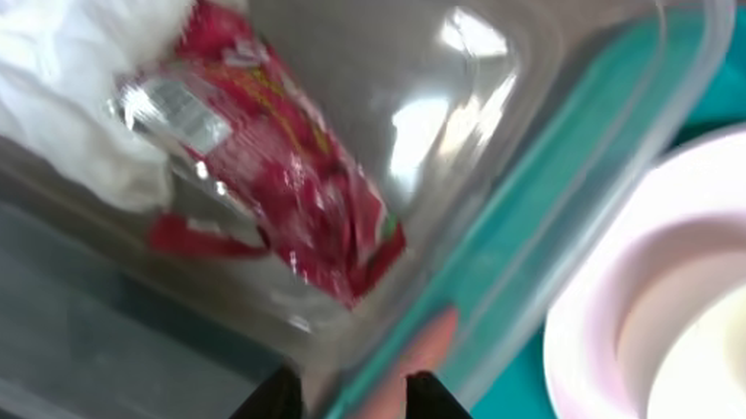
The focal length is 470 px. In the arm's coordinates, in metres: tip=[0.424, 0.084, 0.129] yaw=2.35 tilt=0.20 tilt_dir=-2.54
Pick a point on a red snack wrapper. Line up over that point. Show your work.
Red snack wrapper: at (279, 178)
Going straight down, the gripper lands at: (343, 237)
Gap right in the picture ≈ -0.026 m
Gap up in the picture ≈ 0.025 m
Picture right, in the arm's axes = (cos(yaw), sin(yaw)) = (cos(2.35), sin(2.35)) = (-0.703, 0.711)
Picture up, in the arm's axes = (-sin(yaw), cos(yaw)) = (-0.711, -0.703)
Move = gap right × picture right + gap up × picture up = -0.026 × (-0.703, 0.711) + 0.025 × (-0.711, -0.703) = (0.001, -0.036) m
Target = tip + move = (0.424, 0.084) + (0.001, -0.036) = (0.425, 0.048) m
Distance to move = √(0.001² + (-0.036)²) = 0.036 m
Already lined up (within 0.02 m)? 0.036 ≥ 0.02, so no
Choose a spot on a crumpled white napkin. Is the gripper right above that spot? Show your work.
Crumpled white napkin: at (63, 60)
Going straight down, the gripper lands at: (343, 237)
Gap right in the picture ≈ -0.102 m
Gap up in the picture ≈ 0.069 m
Picture right, in the arm's axes = (cos(yaw), sin(yaw)) = (cos(2.35), sin(2.35)) = (-0.703, 0.711)
Picture up, in the arm's axes = (-sin(yaw), cos(yaw)) = (-0.711, -0.703)
Move = gap right × picture right + gap up × picture up = -0.102 × (-0.703, 0.711) + 0.069 × (-0.711, -0.703) = (0.023, -0.121) m
Target = tip + move = (0.424, 0.084) + (0.023, -0.121) = (0.447, -0.037) m
Distance to move = √(0.023² + (-0.121)²) = 0.123 m
Lined up (within 0.02 m)? 0.123 ≥ 0.02, so no
